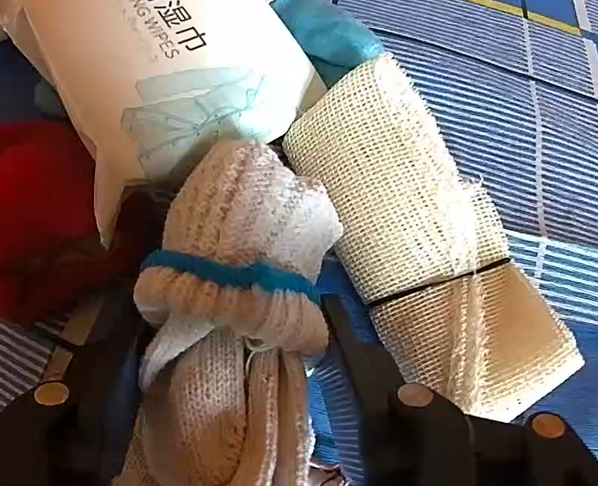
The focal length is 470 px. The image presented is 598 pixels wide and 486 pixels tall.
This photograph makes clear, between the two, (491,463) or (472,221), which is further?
(472,221)

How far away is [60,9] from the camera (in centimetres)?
10.1

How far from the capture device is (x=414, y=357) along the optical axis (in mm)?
114

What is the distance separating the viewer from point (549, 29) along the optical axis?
190 millimetres

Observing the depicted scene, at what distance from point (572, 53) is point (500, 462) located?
0.193 meters

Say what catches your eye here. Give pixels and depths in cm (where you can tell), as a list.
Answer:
- rolled beige mesh cloth (417,213)
- red cloth (15,213): 11.2 cm
- teal band (226,273)

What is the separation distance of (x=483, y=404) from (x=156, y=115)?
0.106 meters

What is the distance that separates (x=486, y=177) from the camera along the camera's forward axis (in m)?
0.155

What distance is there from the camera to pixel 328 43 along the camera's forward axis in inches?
5.45

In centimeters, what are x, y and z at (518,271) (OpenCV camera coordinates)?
(6.0, 0.9, 11.8)

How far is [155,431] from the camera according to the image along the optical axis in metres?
0.090

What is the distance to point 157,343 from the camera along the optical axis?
0.299 feet

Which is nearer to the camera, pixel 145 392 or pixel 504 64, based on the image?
pixel 145 392

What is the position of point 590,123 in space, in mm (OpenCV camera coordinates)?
(128, -46, 168)

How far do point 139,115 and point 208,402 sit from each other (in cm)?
6.8

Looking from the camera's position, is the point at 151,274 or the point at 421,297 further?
the point at 421,297

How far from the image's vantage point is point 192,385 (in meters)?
0.090

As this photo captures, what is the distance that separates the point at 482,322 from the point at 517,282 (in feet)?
0.052
